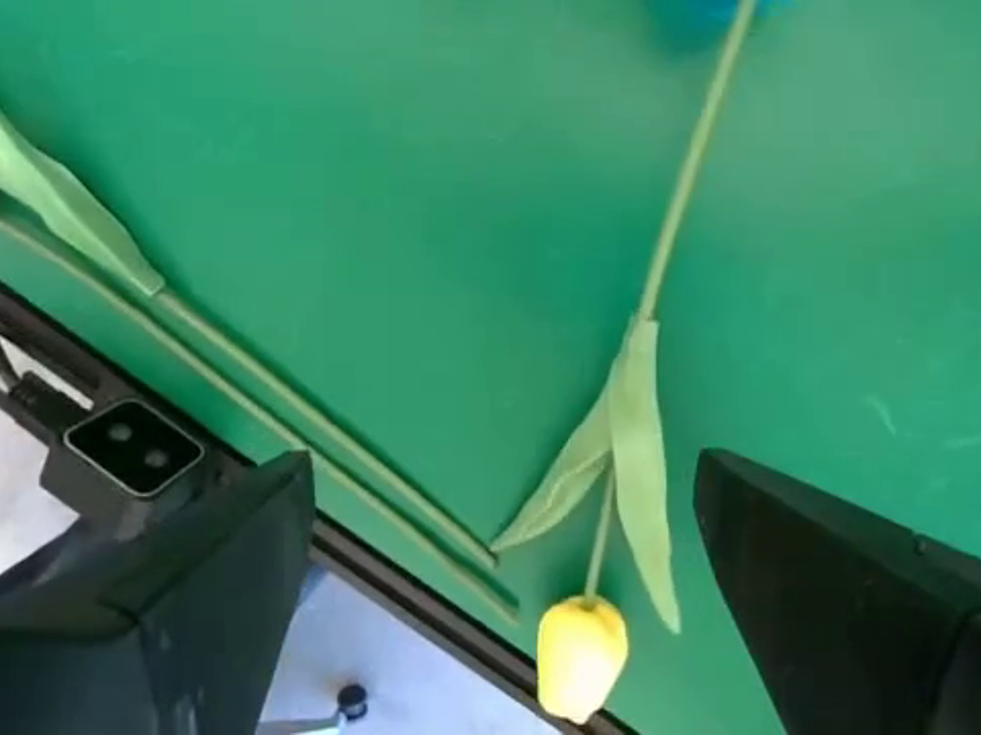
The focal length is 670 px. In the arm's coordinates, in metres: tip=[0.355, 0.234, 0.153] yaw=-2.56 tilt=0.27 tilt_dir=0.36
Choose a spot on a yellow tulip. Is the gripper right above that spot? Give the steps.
Yellow tulip: pixel (579, 652)
Spot straight below the gripper: (586, 292)
Error right in the image ~ 0.008 m
Error up in the image ~ -0.138 m
Image right, in the arm's axes = (cos(yaw), sin(yaw)) = (cos(-2.56), sin(-2.56)) = (-0.836, -0.549)
Image up, in the arm's axes = (-sin(yaw), cos(yaw)) = (0.549, -0.836)
Move = error right * image right + error up * image up = 0.008 * (-0.836, -0.549) + (-0.138) * (0.549, -0.836) = (-0.082, 0.111) m
New position = tip + move = (0.355, 0.234) + (-0.082, 0.111) = (0.273, 0.345) m
Length of the move = sqrt((-0.082)**2 + 0.111**2) = 0.138 m
Lined up (within 0.02 m)? 0.138 >= 0.02, so no
